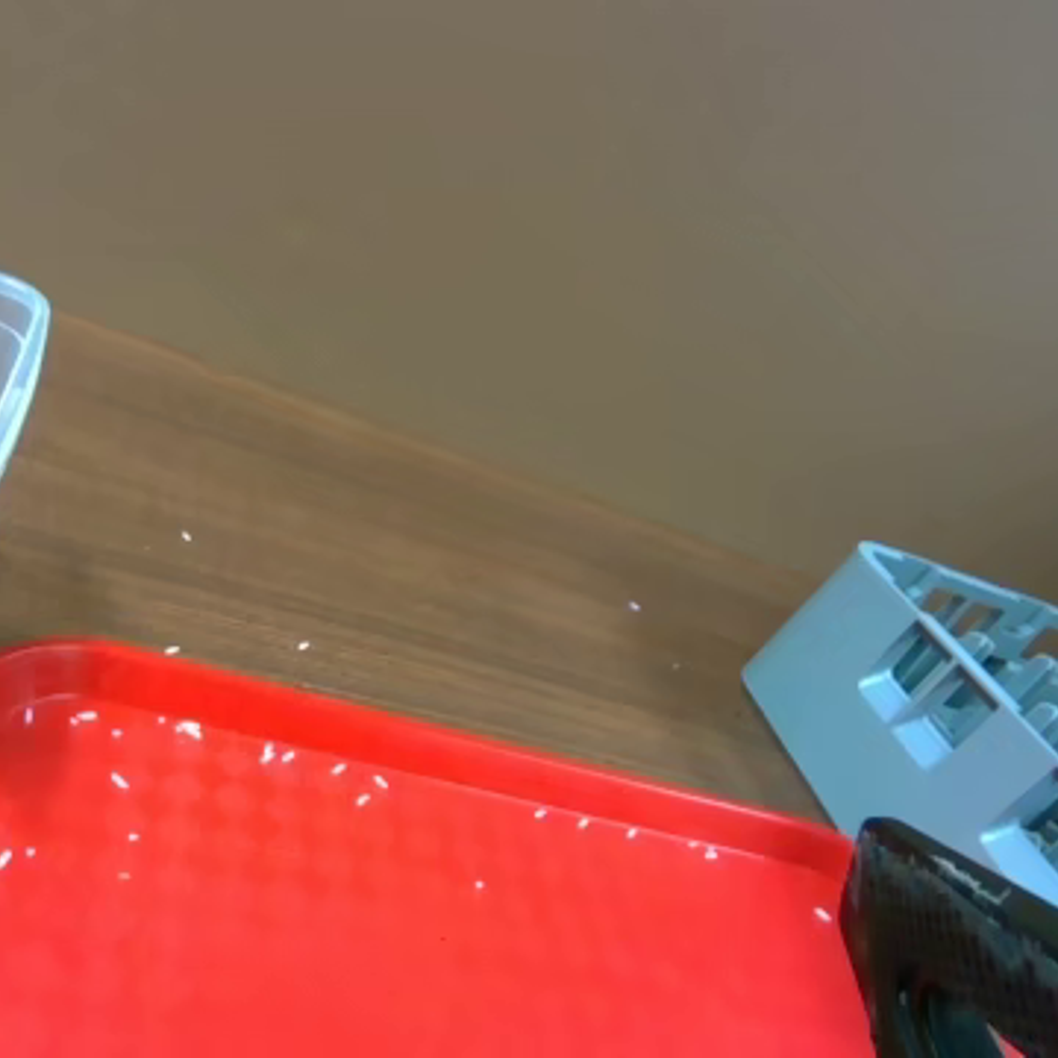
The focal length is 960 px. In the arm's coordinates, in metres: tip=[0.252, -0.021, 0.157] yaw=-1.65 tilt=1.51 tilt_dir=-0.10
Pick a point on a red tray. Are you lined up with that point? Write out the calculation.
Red tray: pixel (265, 871)
Spot straight below the gripper: below the picture
Offset right in the picture ~ 0.031 m
Offset up in the picture ~ 0.141 m
Picture right, in the arm's axes = (cos(yaw), sin(yaw)) = (cos(-1.65), sin(-1.65)) = (-0.079, -0.997)
Picture up, in the arm's axes = (-sin(yaw), cos(yaw)) = (0.997, -0.079)
Move = offset right * picture right + offset up * picture up = 0.031 * (-0.079, -0.997) + 0.141 * (0.997, -0.079) = (0.138, -0.042) m
Goal = tip + move = (0.252, -0.021) + (0.138, -0.042) = (0.390, -0.063) m
Length of the move = sqrt(0.138**2 + (-0.042)**2) = 0.144 m
Lined up (within 0.02 m)? 0.144 >= 0.02, so no
